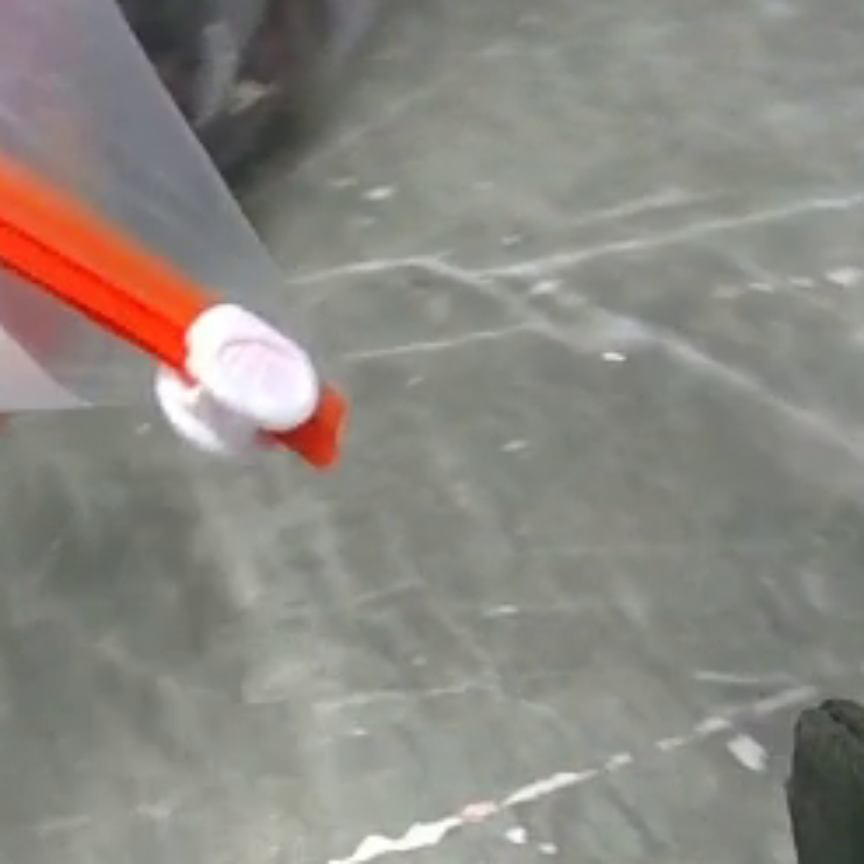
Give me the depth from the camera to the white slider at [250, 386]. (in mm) approx. 151 millimetres
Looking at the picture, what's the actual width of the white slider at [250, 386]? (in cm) approx. 1.4 centimetres
